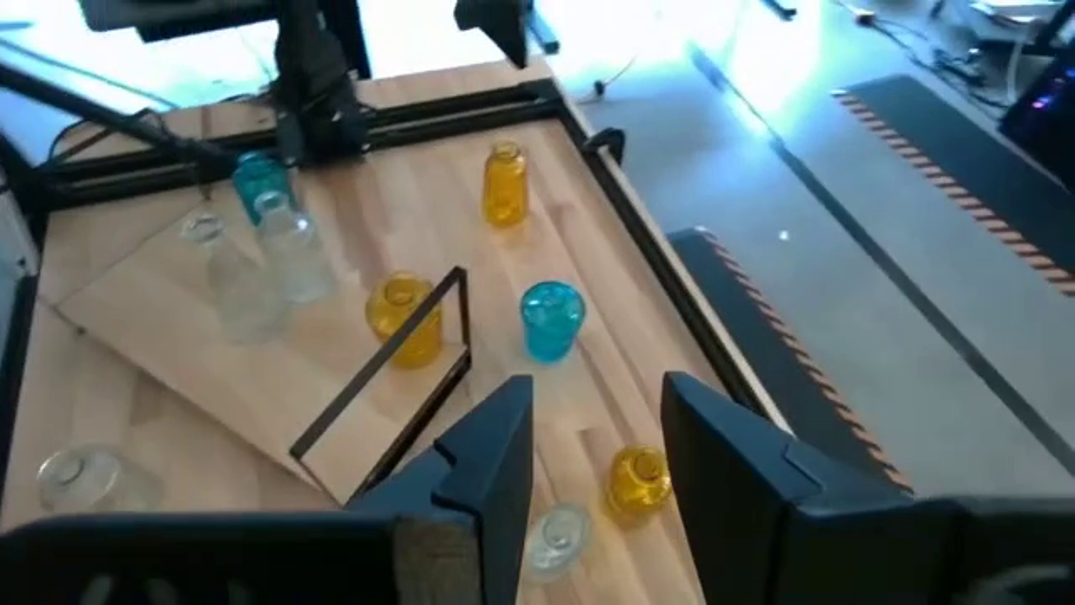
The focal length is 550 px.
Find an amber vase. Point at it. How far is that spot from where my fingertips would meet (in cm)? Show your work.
Where the fingertips would meet: at (601, 395), depth ≈ 10.9 cm
Amber vase: at (506, 204), depth ≈ 72.7 cm
Ahead = object depth - fingertip depth = 72.7 - 10.9 = 61.8 cm
Right of the fingertips ≈ -6.6 cm
Down from the fingertips ≈ -15.0 cm
Distance = sqrt(ahead^2 + right^2 + down^2) = sqrt(61.8^2 + (-6.6)^2 + (-15.0)^2) = 63.9 cm
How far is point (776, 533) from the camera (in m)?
0.062
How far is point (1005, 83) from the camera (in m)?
2.600
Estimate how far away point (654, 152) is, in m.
2.223
